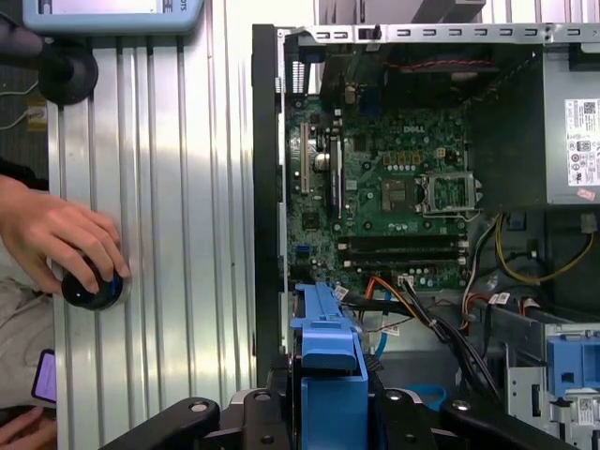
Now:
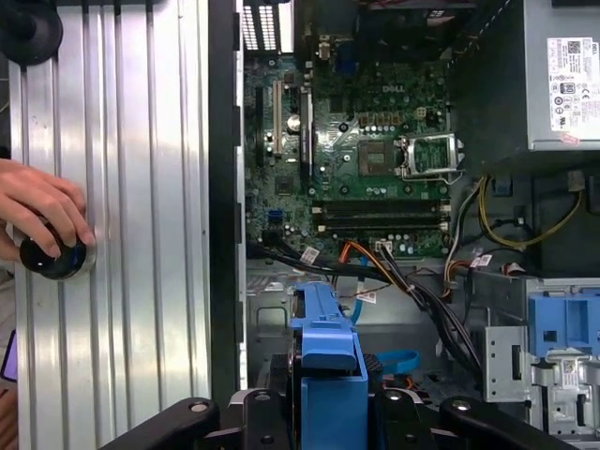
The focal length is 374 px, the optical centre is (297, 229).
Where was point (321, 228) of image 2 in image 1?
[346, 263]
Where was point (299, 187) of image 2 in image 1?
[325, 223]
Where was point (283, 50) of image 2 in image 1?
[309, 92]
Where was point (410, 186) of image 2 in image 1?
[429, 221]
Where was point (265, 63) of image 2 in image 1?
[292, 104]
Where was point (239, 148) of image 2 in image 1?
[281, 204]
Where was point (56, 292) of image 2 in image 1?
[93, 321]
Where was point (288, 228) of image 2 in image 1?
[315, 262]
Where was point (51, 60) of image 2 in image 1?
[86, 100]
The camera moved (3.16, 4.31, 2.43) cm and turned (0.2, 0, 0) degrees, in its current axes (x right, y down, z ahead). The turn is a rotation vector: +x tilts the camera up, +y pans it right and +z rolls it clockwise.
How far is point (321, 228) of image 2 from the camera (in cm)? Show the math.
In image 1: (346, 263)
Lens distortion: small
Corrected for the turn = (346, 263) rotated by (-0.2, 0, 0) degrees = (346, 264)
Disparity in y = 264 - 228 = 36 px
Pixels from centre = 264 - 229 = 35 px
Depth = (focal length · move down - pixels from centre · move ahead) / disparity = (374 · 4.31 - 35 · 2.43) / 36 = (1611.94 - 85.05) / 36 = 1526.89 / 36 = 42.4 cm
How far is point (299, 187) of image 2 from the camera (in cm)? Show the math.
In image 1: (325, 223)
Lens distortion: small
Corrected for the turn = (325, 223) rotated by (-0.2, 0, 0) degrees = (325, 224)
Disparity in y = 224 - 187 = 37 px
Pixels from centre = 224 - 229 = -5 px
Depth = (focal length · move down - pixels from centre · move ahead) / disparity = (374 · 4.31 - (-5) · 2.43) / 37 = (1611.94 - (-12.15)) / 37 = 1624.09 / 37 = 43.9 cm
